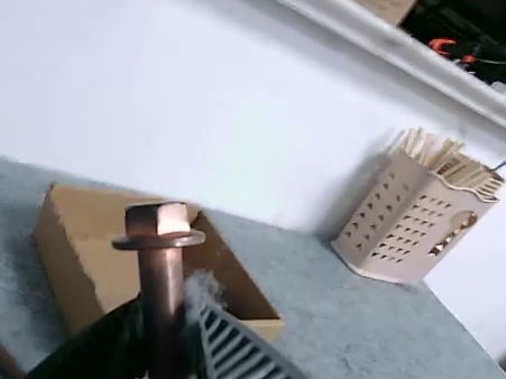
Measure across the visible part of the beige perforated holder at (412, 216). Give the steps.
Physical size ≈ 14.0 cm
Edges: (368, 195), (447, 250)
Size in the image = √((447 − 368)² + (250 − 195)²) = 96 px
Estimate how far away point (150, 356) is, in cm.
12.0
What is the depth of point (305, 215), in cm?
69.7
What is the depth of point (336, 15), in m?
0.514
